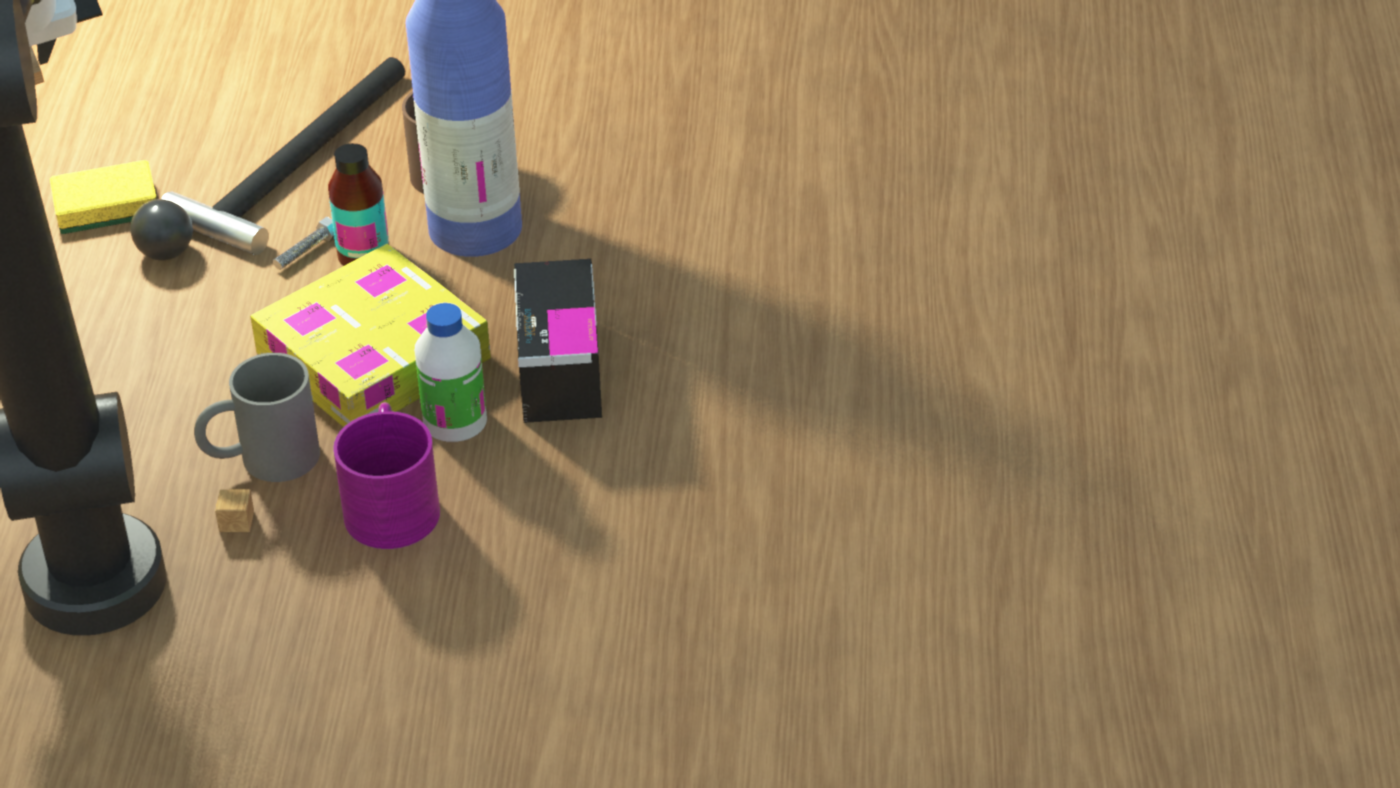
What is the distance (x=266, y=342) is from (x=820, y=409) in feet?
1.611

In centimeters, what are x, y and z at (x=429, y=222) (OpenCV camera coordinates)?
(-25.1, -15.9, 252.7)

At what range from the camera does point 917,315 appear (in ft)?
8.026

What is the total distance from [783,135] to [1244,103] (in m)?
0.456

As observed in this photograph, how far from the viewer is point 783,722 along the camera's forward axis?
6.857 feet

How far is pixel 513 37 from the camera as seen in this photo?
278.6cm

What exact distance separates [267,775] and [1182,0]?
51.83 inches

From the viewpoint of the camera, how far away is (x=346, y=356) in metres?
2.351

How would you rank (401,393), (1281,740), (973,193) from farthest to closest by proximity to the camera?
(973,193)
(401,393)
(1281,740)

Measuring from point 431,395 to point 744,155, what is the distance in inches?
19.00

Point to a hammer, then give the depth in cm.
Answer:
[284, 164], 259.7 cm

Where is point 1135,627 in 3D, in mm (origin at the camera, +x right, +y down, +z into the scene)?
(345, 185, 2157)

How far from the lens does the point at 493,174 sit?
8.095 feet

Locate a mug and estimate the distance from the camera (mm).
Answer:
(268, 418), 2252 mm

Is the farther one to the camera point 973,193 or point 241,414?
point 973,193

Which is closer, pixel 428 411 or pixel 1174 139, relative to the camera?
pixel 428 411

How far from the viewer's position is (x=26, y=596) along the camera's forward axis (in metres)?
2.170

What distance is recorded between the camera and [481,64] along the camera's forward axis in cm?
238.5

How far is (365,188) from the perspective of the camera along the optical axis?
8.055 feet
